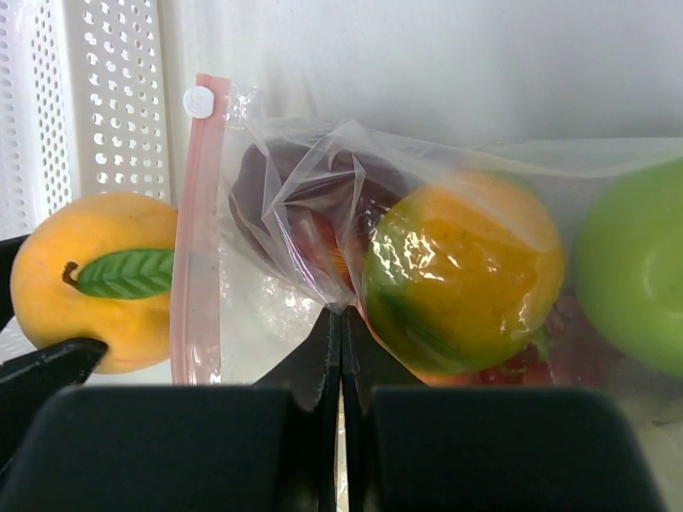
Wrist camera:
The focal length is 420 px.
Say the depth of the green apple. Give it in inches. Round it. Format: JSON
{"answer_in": 5}
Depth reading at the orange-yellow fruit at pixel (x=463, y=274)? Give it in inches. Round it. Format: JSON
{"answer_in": 5}
